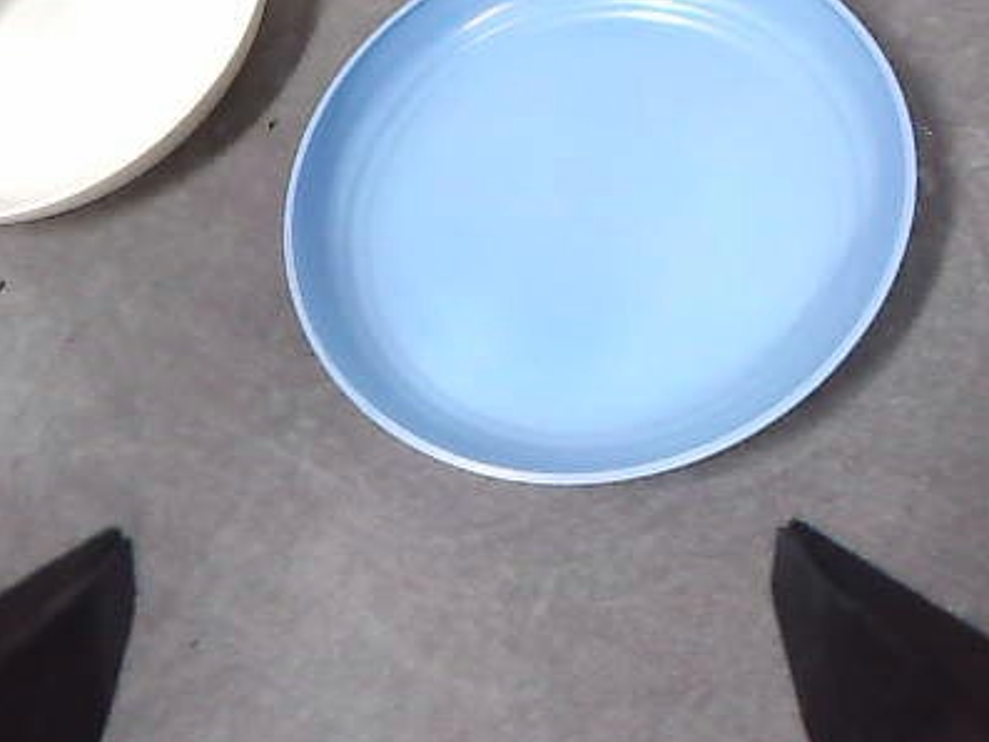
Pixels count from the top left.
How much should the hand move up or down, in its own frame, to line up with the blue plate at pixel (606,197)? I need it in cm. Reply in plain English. In the gripper frame, the vertical correction needed to align with the blue plate at pixel (606,197) is 3.4 cm down.
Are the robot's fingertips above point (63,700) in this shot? Yes.
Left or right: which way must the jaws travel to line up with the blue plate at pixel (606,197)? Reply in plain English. From the hand's current position, the blue plate at pixel (606,197) is to the right.
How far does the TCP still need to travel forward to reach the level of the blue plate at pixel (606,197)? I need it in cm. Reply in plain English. Measured along the approach axis, the fingertips are short of the blue plate at pixel (606,197) by 25.6 cm.
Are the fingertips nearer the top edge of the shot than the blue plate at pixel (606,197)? No.
